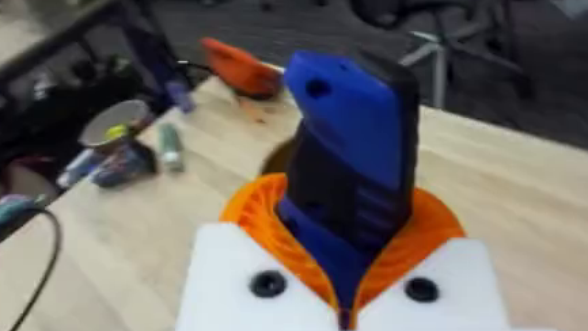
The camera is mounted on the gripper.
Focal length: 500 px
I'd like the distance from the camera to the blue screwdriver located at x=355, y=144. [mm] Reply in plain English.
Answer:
The estimated depth of the blue screwdriver located at x=355, y=144 from the camera is 153 millimeters.
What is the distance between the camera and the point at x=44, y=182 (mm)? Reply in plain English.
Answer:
Relative to the camera, the point at x=44, y=182 sits at a depth of 1136 millimeters.
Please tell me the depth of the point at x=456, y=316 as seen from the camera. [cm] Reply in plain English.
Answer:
The distance from the camera to the point at x=456, y=316 is 11.6 centimeters.
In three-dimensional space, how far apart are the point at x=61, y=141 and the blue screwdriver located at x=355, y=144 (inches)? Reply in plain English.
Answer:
The distance from the point at x=61, y=141 to the blue screwdriver located at x=355, y=144 is 101.5 inches.
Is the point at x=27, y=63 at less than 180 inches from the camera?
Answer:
Yes
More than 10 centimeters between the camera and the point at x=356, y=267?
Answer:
Yes
